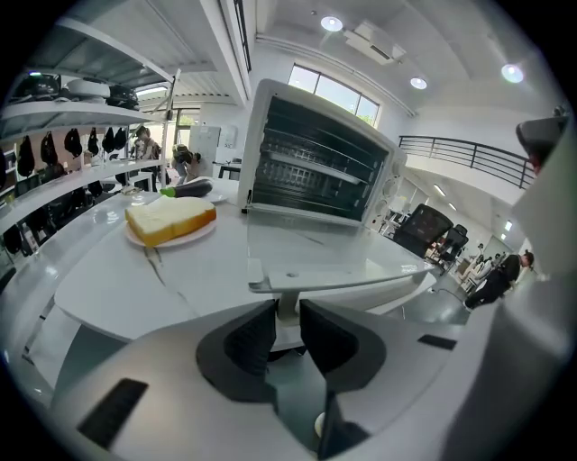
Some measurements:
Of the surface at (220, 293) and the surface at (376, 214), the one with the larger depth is the surface at (376, 214).
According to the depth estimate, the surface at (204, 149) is 3221 mm from the camera.
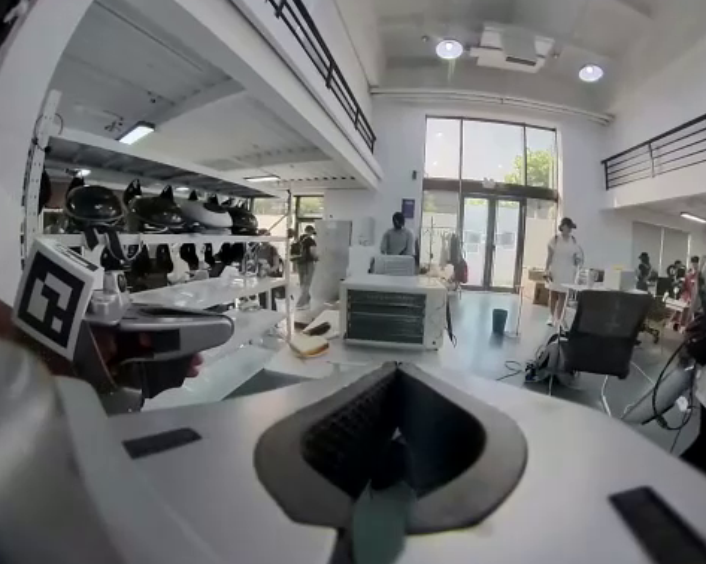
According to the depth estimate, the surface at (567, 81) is 2545 mm from the camera.
